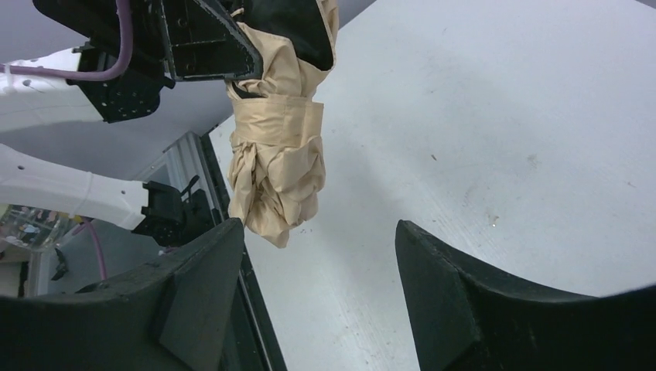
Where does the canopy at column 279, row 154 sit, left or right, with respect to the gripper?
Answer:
left
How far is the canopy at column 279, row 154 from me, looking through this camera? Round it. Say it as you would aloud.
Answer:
twenty-one centimetres
